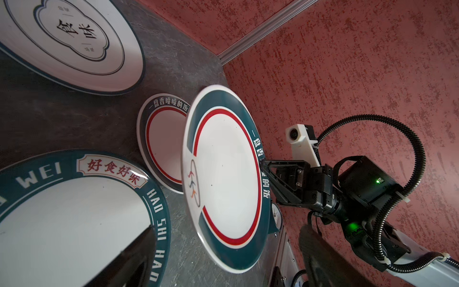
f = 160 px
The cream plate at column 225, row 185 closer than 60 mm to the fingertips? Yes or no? No
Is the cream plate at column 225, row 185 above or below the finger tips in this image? Above
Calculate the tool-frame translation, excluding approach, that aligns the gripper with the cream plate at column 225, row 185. Left by 1 mm, down by 31 mm
